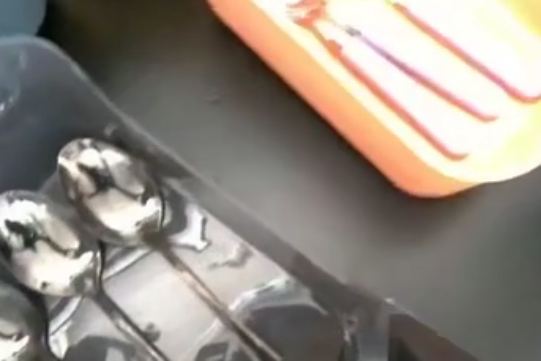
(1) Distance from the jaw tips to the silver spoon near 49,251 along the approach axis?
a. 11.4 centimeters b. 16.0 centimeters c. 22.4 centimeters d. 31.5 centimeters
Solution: a
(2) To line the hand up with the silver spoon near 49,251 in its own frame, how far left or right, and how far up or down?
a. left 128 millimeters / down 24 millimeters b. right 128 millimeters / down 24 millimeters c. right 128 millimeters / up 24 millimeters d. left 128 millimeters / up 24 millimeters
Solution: a
